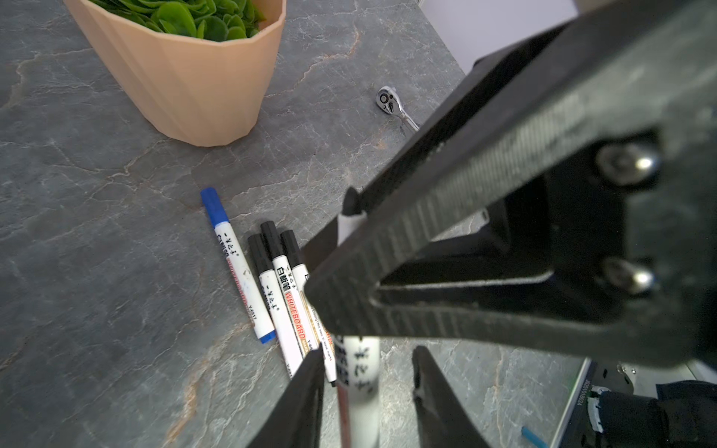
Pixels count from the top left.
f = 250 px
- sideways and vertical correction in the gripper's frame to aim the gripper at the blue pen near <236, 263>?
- left by 106 mm, down by 40 mm
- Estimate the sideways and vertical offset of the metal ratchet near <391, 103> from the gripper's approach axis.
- right by 46 mm, up by 65 mm
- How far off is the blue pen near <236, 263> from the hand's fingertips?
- 164 mm
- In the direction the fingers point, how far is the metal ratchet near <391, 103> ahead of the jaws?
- 338 mm
